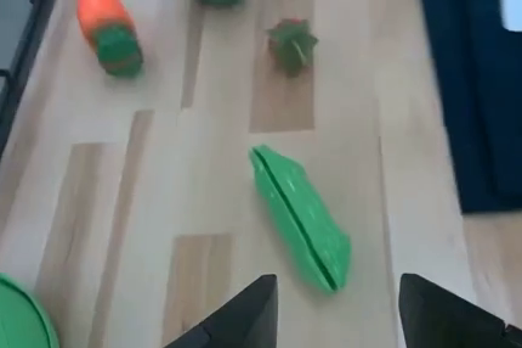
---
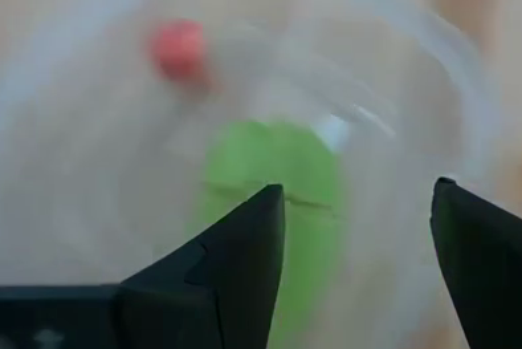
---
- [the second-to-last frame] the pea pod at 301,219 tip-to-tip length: 9.3 centimetres
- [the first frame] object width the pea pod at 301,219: 2.9 centimetres
